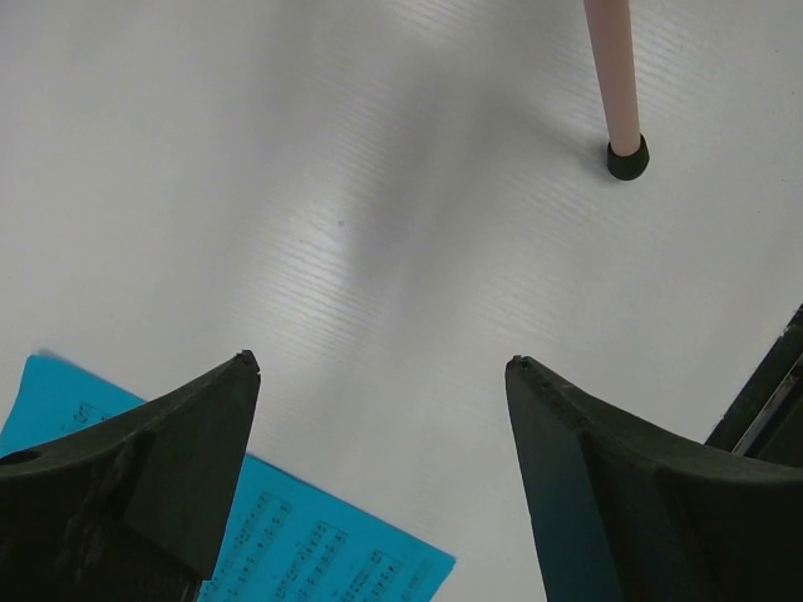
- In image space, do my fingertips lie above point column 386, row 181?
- no
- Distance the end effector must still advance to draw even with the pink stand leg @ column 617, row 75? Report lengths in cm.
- 11 cm
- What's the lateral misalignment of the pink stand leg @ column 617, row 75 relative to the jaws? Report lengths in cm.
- right: 9 cm
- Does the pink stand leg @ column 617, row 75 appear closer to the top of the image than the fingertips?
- yes
